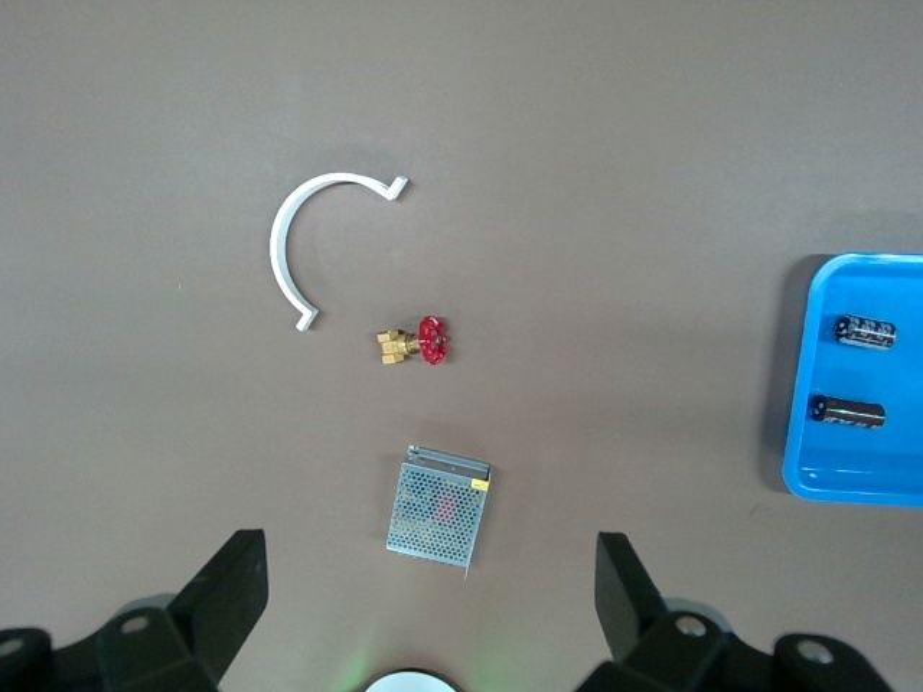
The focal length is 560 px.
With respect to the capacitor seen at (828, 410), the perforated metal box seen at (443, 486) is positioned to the left in the frame.
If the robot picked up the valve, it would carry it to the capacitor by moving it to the right in the frame.
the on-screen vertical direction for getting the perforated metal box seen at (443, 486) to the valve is up
